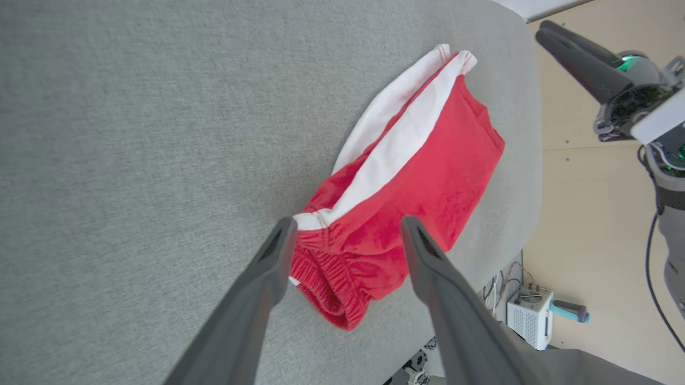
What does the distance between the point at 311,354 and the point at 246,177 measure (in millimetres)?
164

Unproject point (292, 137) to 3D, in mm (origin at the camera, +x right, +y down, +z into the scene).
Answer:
(-36, -37, 203)

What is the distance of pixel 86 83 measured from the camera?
133 millimetres

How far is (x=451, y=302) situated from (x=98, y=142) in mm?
177

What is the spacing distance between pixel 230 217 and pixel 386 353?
24.4 centimetres

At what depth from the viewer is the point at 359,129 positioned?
236mm

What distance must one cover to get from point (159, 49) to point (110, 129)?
5.5 centimetres

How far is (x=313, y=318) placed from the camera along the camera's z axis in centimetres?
22.2

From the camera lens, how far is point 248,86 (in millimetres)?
184

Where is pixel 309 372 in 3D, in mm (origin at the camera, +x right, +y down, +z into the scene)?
(-26, 164, 229)

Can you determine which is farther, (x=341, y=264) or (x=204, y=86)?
(x=341, y=264)

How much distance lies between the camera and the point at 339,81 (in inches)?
9.20

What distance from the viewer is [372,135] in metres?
0.24

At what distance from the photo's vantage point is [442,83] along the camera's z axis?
10.58 inches

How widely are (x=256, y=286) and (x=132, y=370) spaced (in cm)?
14.4

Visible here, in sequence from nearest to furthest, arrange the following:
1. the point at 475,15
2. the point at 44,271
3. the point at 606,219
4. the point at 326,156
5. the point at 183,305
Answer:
the point at 44,271
the point at 183,305
the point at 326,156
the point at 475,15
the point at 606,219

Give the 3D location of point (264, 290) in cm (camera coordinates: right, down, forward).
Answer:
(-2.1, 2.9, 7.4)

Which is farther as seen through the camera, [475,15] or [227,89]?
[475,15]

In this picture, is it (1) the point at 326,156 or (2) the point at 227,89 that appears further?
(1) the point at 326,156

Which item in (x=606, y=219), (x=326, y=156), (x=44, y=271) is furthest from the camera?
(x=606, y=219)

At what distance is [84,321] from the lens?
0.13 m

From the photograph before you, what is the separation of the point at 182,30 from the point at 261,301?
174 millimetres

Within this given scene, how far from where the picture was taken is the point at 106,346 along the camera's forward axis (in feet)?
0.45
